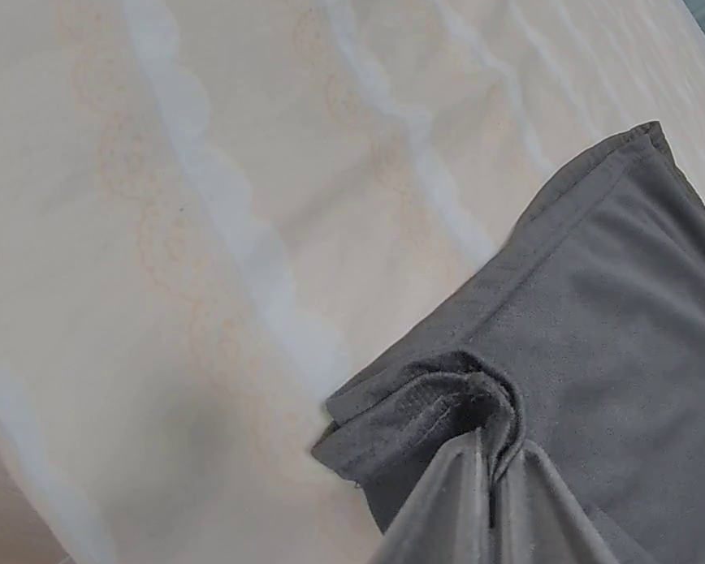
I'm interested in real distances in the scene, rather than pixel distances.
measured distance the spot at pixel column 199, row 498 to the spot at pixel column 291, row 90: 125 mm
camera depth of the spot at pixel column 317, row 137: 141 mm
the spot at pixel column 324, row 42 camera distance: 153 mm
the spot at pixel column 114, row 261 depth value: 107 mm
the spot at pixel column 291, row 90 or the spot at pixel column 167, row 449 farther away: the spot at pixel column 291, row 90
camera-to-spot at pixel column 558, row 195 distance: 188 mm
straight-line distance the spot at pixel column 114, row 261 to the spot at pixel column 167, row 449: 47 mm
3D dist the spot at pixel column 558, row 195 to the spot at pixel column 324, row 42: 131 mm
